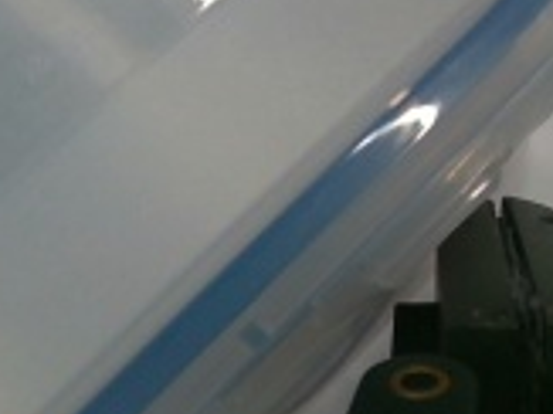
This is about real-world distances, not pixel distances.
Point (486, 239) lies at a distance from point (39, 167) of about 4.4 inches.
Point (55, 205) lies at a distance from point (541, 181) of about 4.1 inches.
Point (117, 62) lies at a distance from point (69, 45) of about 0.5 inches.
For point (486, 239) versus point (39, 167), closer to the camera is point (486, 239).
